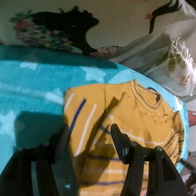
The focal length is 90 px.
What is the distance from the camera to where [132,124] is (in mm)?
170

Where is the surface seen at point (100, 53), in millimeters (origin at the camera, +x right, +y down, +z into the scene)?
(9, -106, 203)

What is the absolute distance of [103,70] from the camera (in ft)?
0.724

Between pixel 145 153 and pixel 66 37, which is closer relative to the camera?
pixel 145 153

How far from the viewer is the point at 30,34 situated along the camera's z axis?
10.0 cm

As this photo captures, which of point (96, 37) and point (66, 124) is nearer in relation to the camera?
point (66, 124)

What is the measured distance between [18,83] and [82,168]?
18.3 centimetres

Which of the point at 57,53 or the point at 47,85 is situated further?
the point at 57,53

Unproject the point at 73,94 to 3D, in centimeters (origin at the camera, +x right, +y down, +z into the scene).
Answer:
(-3.8, -0.5, 14.3)

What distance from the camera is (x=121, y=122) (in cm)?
16.2

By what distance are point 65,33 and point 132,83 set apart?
0.627 feet

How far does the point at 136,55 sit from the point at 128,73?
0.096 meters

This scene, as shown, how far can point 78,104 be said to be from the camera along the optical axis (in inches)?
5.65

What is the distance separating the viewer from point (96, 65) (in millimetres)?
217

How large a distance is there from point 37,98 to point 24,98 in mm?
25

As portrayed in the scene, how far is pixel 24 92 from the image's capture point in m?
0.123

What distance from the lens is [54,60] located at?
0.174 metres
